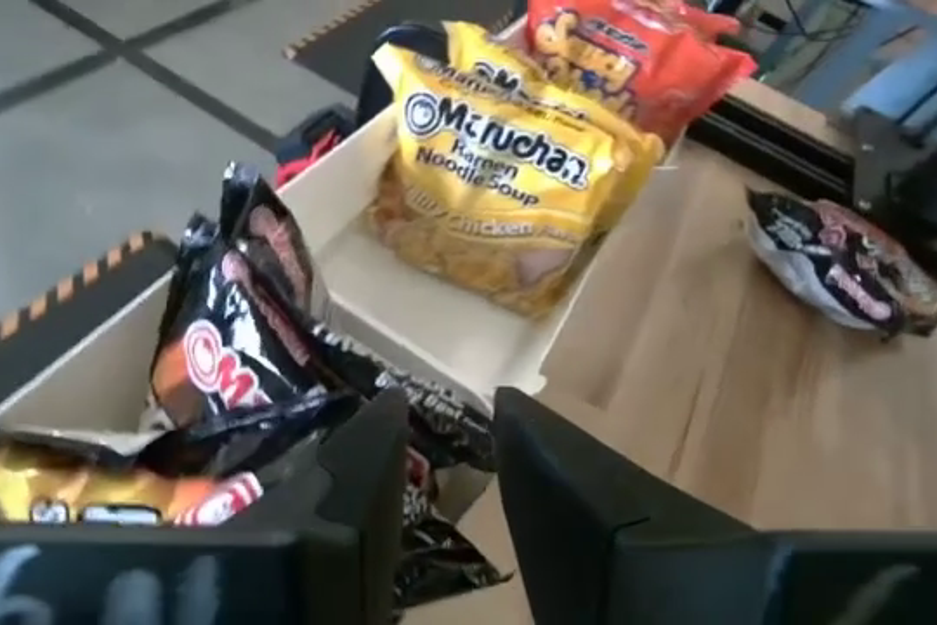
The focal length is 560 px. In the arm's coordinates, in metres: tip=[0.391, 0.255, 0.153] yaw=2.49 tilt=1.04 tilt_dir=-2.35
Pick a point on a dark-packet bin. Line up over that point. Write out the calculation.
Dark-packet bin: pixel (323, 368)
Going straight down, the gripper lands at: (354, 600)
Offset right in the image ≈ -0.025 m
Offset up in the image ≈ 0.040 m
Image right, in the arm's axes = (cos(yaw), sin(yaw)) = (cos(2.49), sin(2.49)) = (-0.795, 0.606)
Image up, in the arm's axes = (-sin(yaw), cos(yaw)) = (-0.606, -0.795)
Move = offset right * image right + offset up * image up = -0.025 * (-0.795, 0.606) + 0.040 * (-0.606, -0.795) = (-0.004, -0.047) m
Goal = tip + move = (0.391, 0.255) + (-0.004, -0.047) = (0.387, 0.208) m
Length of the move = sqrt((-0.004)^2 + (-0.047)^2) = 0.047 m
Lined up to begin with (within 0.02 m)? 0.047 >= 0.02, so no
